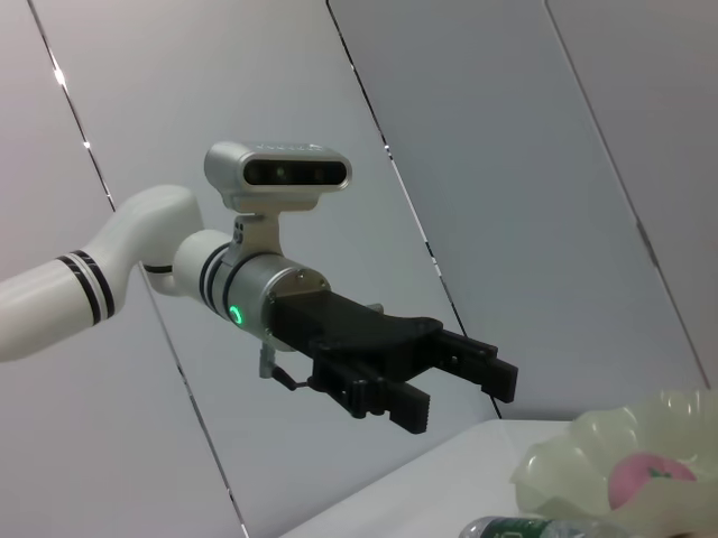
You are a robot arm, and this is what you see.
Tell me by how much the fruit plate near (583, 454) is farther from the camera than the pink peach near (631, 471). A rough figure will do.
11 cm.
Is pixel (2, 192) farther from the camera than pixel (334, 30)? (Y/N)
N.
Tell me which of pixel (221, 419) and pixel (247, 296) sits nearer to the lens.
Pixel (247, 296).
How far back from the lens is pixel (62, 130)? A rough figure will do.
87 cm.
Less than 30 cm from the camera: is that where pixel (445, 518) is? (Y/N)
N.
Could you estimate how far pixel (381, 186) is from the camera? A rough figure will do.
102 cm.
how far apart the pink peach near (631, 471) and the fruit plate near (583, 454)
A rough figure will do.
11 cm.
